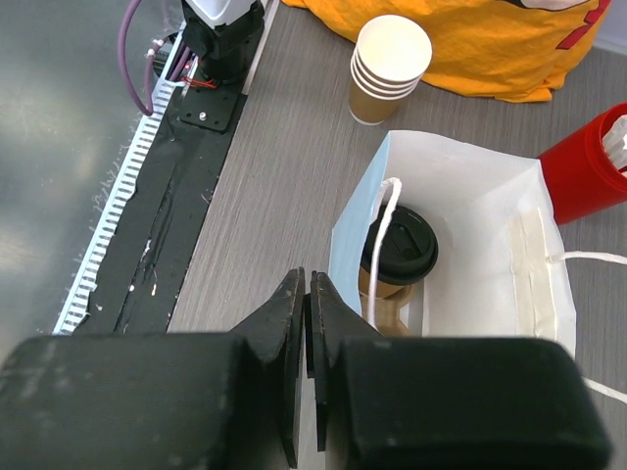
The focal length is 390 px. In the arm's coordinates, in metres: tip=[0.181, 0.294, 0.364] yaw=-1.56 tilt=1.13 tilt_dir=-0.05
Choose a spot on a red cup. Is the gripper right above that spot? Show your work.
Red cup: at (586, 185)
Going straight down, the gripper lands at: (278, 317)
Offset right in the image ≈ 0.349 m
Offset up in the image ≈ 0.148 m
Image right, in the arm's axes = (cos(yaw), sin(yaw)) = (cos(-1.56), sin(-1.56)) = (0.011, -1.000)
Image up, in the arm's axes = (-sin(yaw), cos(yaw)) = (1.000, 0.011)
Move = offset right * image right + offset up * image up = 0.349 * (0.011, -1.000) + 0.148 * (1.000, 0.011) = (0.152, -0.347) m
Goal = tip + move = (0.181, 0.294) + (0.152, -0.347) = (0.333, -0.053) m
Distance to move = sqrt(0.152^2 + (-0.347)^2) = 0.379 m
Lined up (within 0.02 m)? 0.379 >= 0.02, so no
